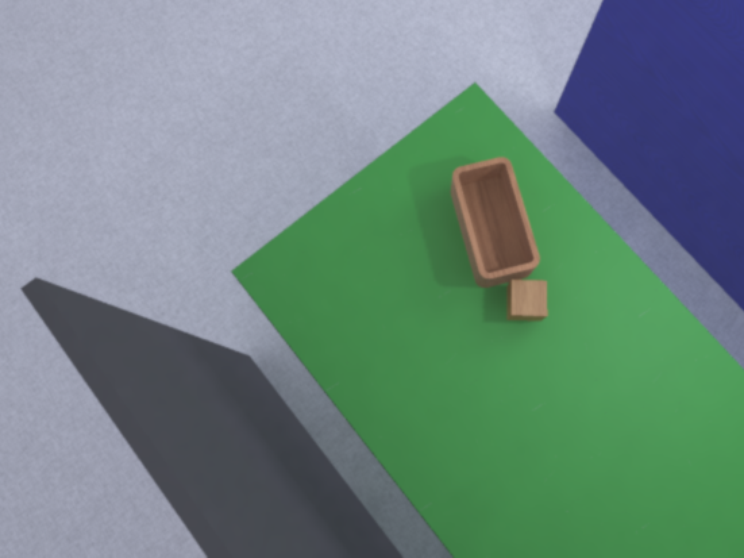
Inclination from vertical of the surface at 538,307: 90 deg
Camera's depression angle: 78 deg
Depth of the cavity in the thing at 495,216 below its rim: 0.070 metres
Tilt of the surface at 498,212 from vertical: 90 deg
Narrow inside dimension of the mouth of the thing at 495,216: 0.077 metres
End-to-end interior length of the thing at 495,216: 0.165 metres
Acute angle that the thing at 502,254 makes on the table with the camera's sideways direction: 77 deg
